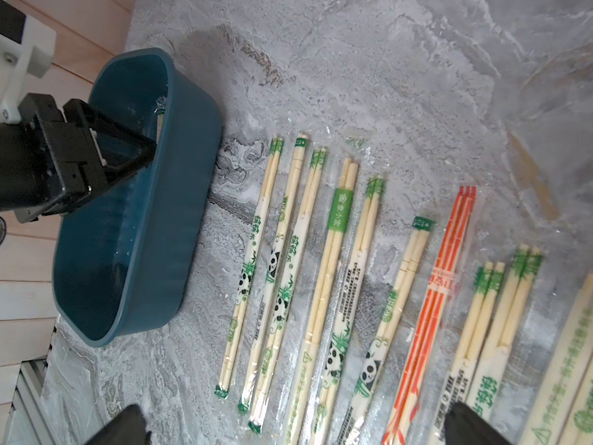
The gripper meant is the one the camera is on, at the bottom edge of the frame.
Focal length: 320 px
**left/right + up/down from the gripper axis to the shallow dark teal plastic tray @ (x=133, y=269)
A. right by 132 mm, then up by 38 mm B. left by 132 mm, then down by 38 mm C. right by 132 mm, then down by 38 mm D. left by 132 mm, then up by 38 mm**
B

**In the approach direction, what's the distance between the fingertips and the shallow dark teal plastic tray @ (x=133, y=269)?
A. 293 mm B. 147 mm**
B

